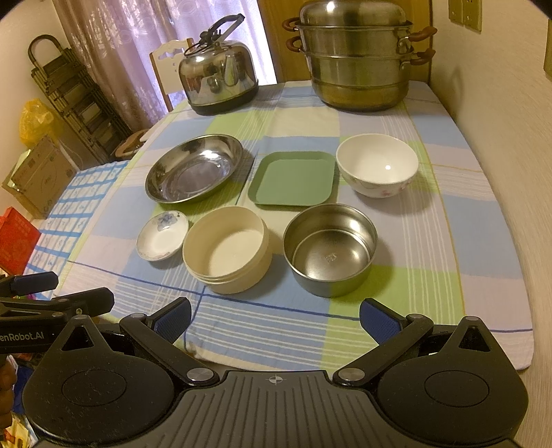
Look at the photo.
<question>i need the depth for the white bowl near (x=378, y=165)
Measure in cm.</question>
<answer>37.3</answer>
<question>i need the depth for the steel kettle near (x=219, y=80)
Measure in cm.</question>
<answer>58.8</answer>
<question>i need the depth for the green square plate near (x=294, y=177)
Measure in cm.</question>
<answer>43.3</answer>
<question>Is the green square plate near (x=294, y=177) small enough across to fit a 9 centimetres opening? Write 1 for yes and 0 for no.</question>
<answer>0</answer>
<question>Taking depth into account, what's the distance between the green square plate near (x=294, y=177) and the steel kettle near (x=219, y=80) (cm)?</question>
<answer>39.9</answer>
